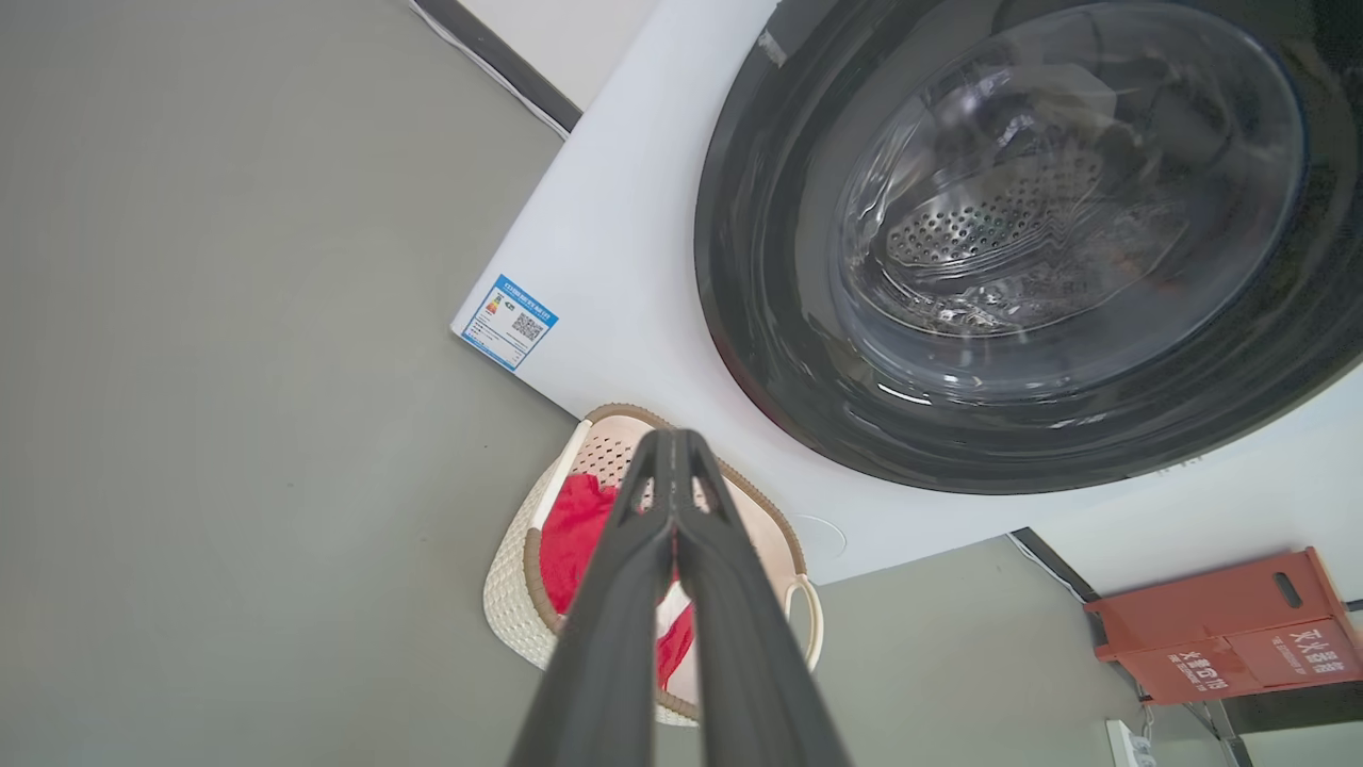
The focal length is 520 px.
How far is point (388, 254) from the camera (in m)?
0.57
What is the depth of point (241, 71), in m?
0.56
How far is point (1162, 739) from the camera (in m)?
1.13
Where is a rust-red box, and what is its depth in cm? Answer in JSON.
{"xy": [1224, 627], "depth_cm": 103.0}
